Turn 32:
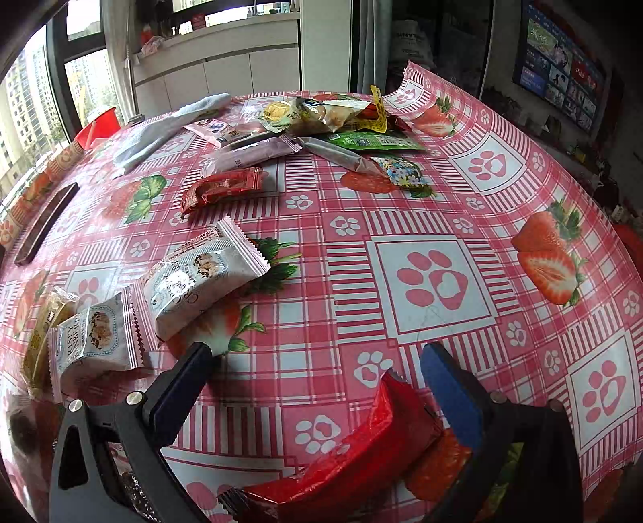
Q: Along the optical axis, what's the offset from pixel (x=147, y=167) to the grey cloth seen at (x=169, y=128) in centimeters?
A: The grey cloth seen at (x=169, y=128) is 4.2 centimetres farther back.
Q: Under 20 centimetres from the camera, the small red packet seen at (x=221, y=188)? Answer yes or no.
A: yes
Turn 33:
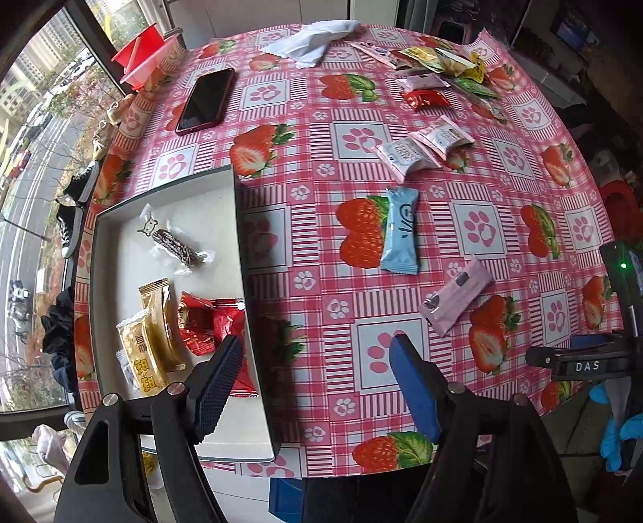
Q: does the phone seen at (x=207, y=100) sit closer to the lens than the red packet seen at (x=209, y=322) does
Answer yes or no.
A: no
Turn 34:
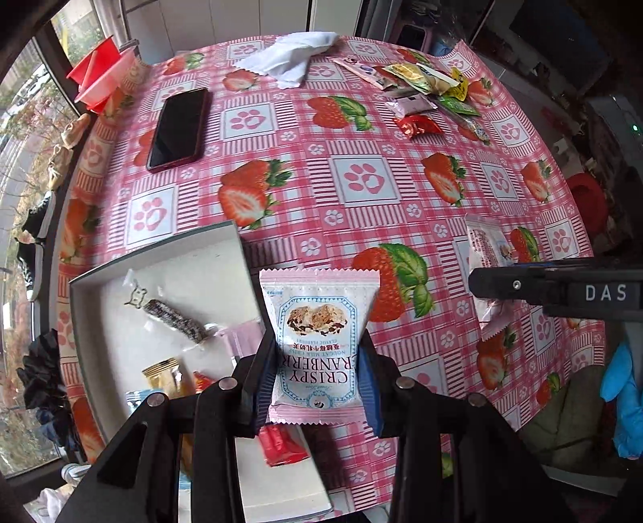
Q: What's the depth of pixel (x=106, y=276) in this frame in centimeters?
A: Pixel (x=106, y=276) sits about 17.5 centimetres away.
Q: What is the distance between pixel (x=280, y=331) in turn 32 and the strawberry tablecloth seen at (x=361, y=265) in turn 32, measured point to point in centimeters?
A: 6.0 centimetres or so.
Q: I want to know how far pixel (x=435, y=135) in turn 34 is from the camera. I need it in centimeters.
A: Roughly 27.0 centimetres from the viewpoint.
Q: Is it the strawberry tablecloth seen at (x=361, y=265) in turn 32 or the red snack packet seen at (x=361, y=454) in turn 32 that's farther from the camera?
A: The strawberry tablecloth is further away.
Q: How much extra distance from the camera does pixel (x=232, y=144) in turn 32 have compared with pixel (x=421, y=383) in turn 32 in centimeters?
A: by 11.1 centimetres
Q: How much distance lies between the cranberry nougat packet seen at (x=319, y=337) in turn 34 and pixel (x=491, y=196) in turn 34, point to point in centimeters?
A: 30.7 centimetres
